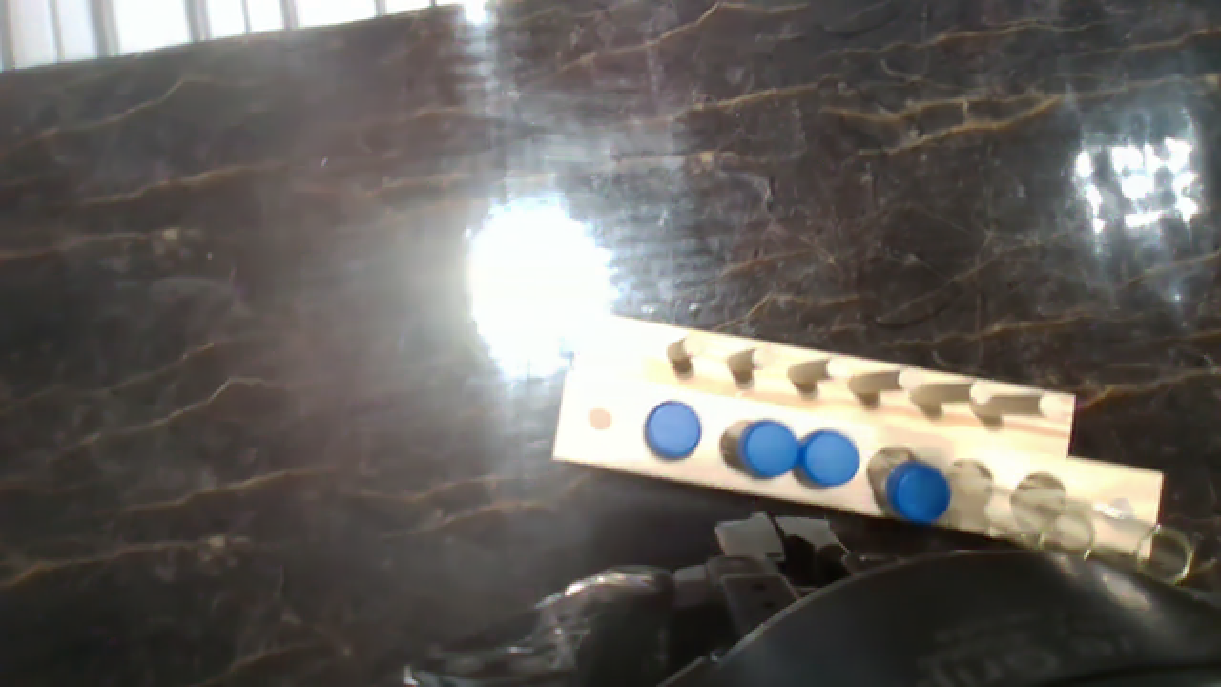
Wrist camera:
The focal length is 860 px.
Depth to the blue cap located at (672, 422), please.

Roughly 0.307 metres.

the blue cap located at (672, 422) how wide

About 0.020 metres across.

